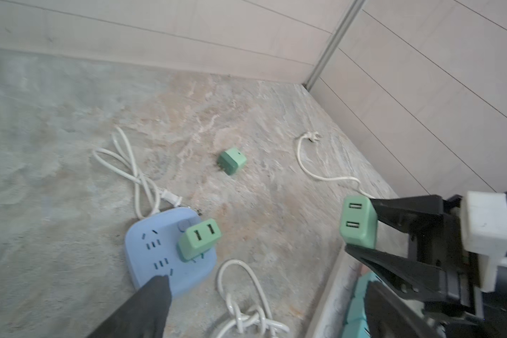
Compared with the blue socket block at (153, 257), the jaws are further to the right in the image.
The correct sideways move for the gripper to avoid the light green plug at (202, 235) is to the right.
